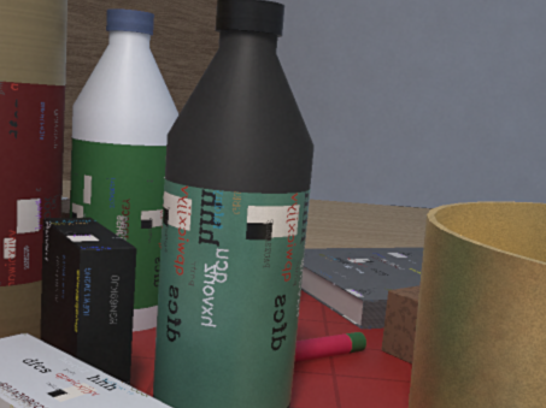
[request] Tell me the distance between the box at (88, 294) and the bottle at (234, 235). Reply in plain English.
[reply] It's about 7.5cm.
[request] Tell me how far into the scene the box at (88, 294) sits, measured from the camera. Reply in plain English.
[reply] 31.5cm.
[request] Give me the depth of the bottle at (234, 235). Reply in plain English.
[reply] It's about 29.5cm away.
